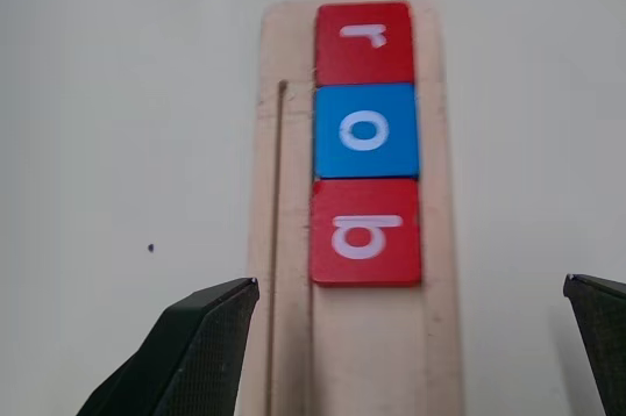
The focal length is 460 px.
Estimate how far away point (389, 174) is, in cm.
15.2
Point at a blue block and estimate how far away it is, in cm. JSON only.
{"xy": [365, 122], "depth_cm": 15.8}
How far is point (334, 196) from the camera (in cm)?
15.2
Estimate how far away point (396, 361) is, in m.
0.15
